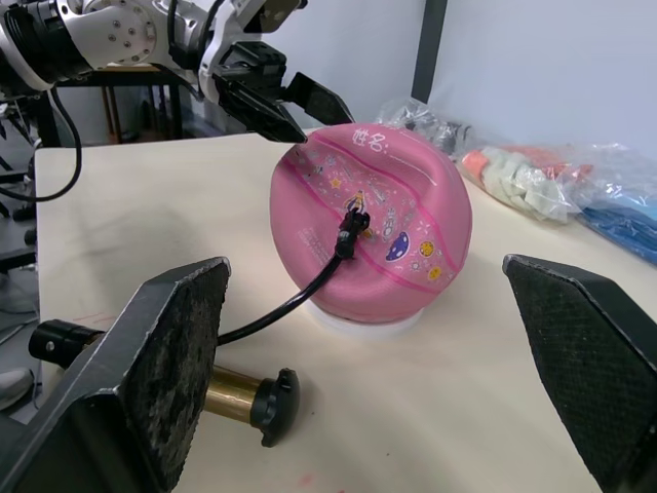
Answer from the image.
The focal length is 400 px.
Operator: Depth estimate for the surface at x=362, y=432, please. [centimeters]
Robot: The depth is 25.3 centimeters.
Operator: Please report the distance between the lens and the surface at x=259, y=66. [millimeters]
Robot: About 306 millimeters from the camera.
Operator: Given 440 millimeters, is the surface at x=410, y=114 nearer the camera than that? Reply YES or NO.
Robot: NO
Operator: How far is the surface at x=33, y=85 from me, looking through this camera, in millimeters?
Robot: 310 millimeters or so.
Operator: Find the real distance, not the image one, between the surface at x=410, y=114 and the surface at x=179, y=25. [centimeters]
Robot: ~54.4 centimeters
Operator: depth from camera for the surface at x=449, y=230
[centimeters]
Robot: Depth: 26.4 centimeters.
